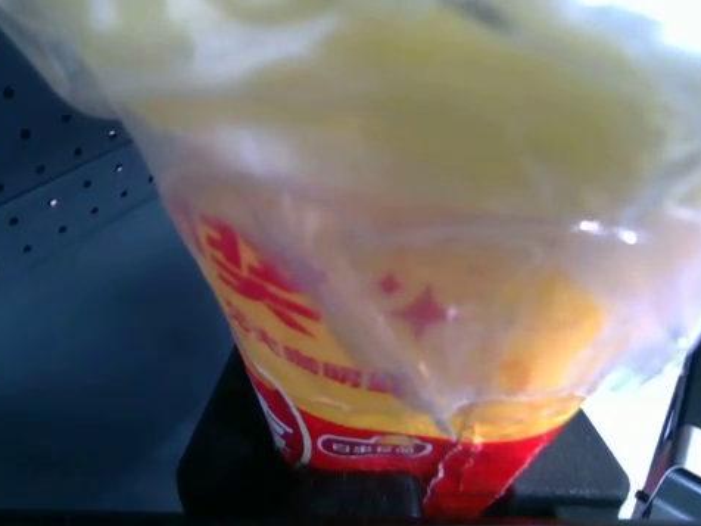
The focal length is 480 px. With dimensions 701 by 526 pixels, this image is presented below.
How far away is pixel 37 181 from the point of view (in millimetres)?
286

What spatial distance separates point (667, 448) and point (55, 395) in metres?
0.534

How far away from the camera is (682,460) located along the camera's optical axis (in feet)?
1.505

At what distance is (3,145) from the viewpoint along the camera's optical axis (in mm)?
257

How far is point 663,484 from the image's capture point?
1.514 feet

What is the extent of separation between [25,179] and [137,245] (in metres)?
0.083

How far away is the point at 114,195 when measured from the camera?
1.119 feet

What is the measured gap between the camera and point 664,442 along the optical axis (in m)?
0.493

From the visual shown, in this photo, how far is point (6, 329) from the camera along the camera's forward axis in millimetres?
275

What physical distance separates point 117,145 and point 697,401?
589 millimetres

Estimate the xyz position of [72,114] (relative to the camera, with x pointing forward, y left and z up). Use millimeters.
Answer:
(282, 166, 89)

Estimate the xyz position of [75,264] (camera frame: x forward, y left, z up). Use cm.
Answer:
(31.8, 18.6, -0.1)

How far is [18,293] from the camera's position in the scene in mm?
293

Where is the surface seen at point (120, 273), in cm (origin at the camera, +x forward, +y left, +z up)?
(32.2, 15.7, -0.7)

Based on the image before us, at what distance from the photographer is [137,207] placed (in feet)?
1.196
